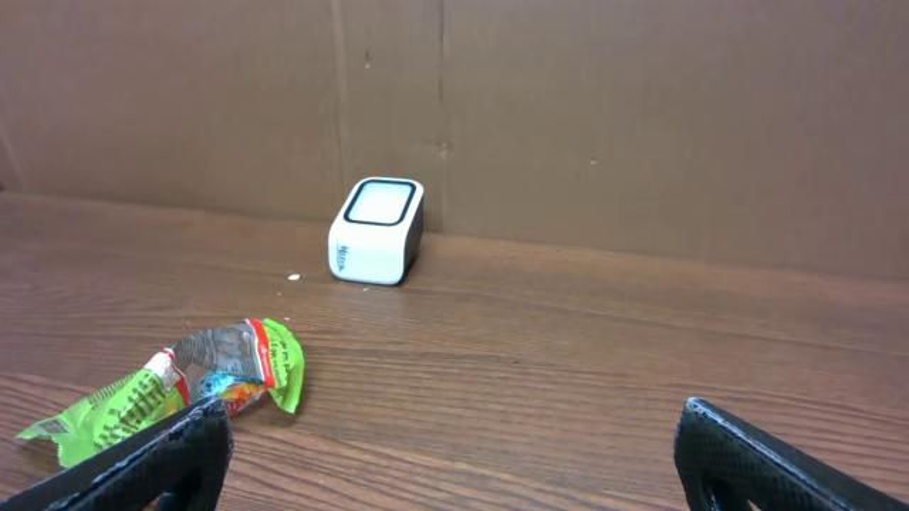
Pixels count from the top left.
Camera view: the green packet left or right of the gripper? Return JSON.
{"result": "left"}

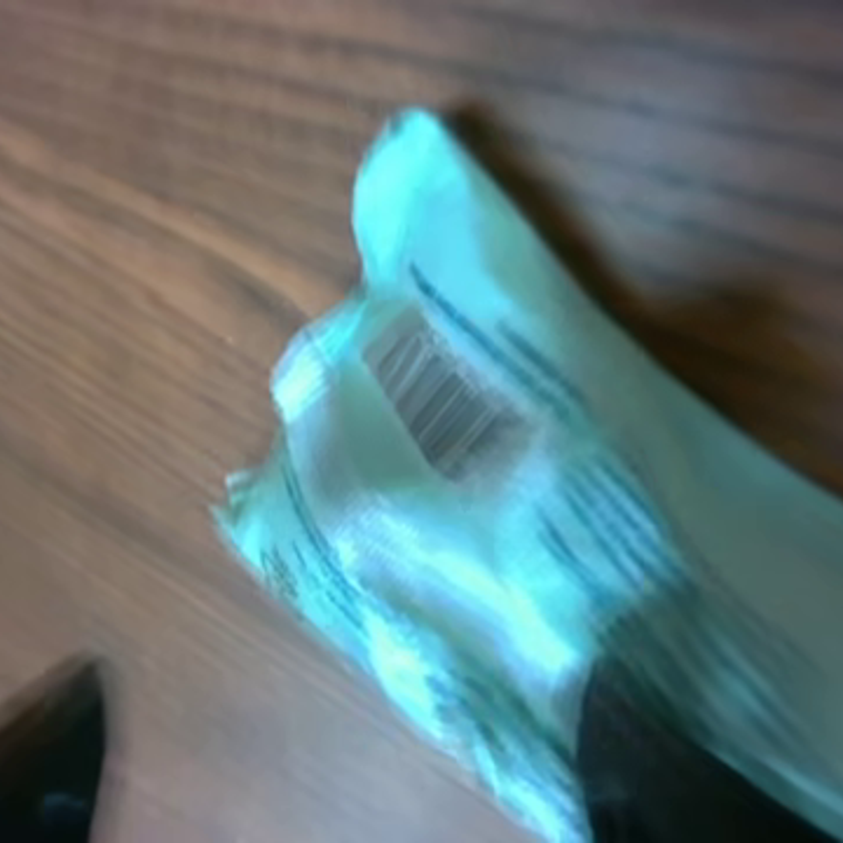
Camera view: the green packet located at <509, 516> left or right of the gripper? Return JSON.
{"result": "right"}

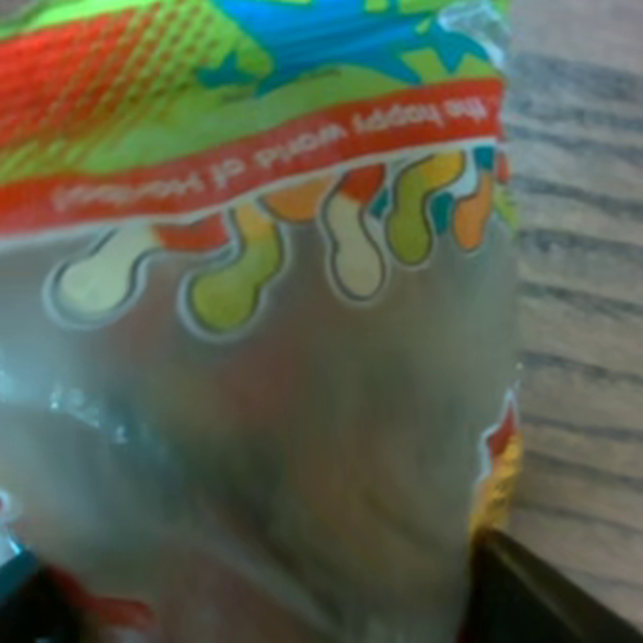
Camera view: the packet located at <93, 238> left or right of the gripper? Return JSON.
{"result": "left"}

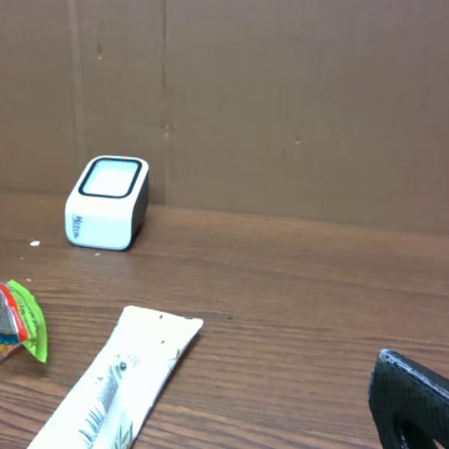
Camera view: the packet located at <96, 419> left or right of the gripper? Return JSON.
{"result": "left"}

